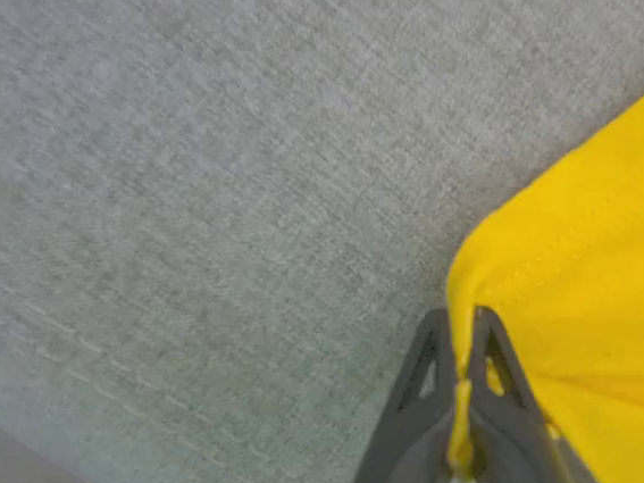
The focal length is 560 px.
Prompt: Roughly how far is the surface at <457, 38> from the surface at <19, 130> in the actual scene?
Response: 9 centimetres

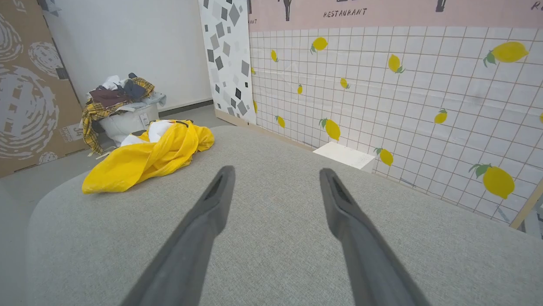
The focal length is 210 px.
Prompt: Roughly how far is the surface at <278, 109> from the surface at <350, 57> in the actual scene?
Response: 49 centimetres

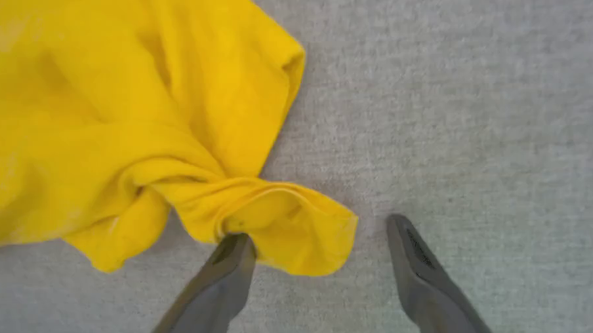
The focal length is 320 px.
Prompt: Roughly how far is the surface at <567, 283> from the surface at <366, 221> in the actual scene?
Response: 7 centimetres

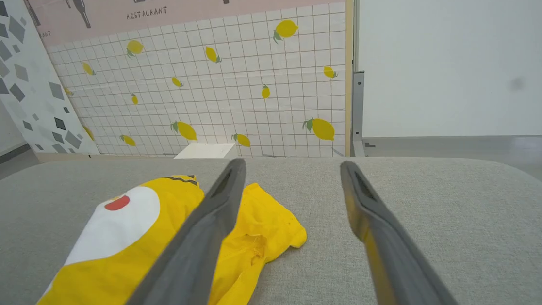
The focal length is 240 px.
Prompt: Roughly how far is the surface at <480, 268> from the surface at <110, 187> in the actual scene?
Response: 51 centimetres

